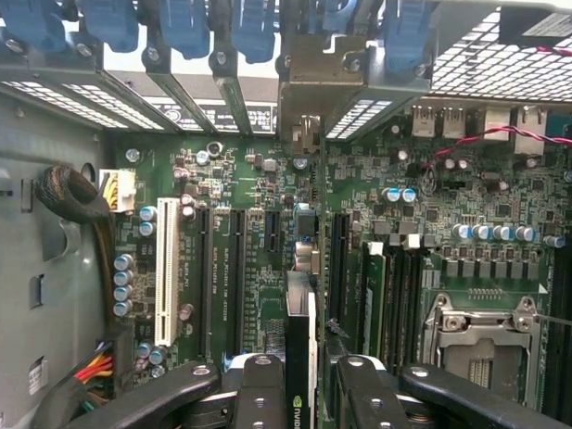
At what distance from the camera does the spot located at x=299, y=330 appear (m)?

0.120 m

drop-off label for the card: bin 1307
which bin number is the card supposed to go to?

the card should go to bin 1307.

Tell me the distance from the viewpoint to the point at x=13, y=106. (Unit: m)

0.141 m

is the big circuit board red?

no, the board is green.

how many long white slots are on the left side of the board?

there is one long white slot.

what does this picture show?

it shows the inside of an open computer case with a green circuit board, expansion slots, blue plastic pieces along the top and black gripper fingers at the bottom.

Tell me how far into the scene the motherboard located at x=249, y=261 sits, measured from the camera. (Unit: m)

0.223 m

